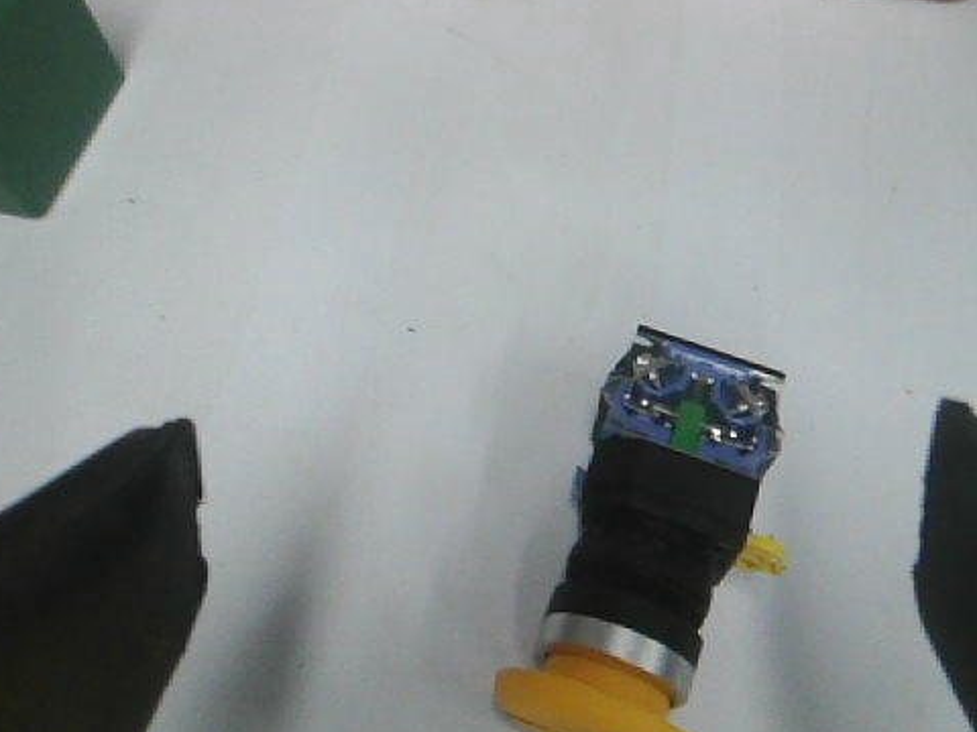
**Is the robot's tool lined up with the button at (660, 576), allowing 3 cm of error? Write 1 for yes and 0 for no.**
0

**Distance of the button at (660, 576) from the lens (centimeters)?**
18.4 cm

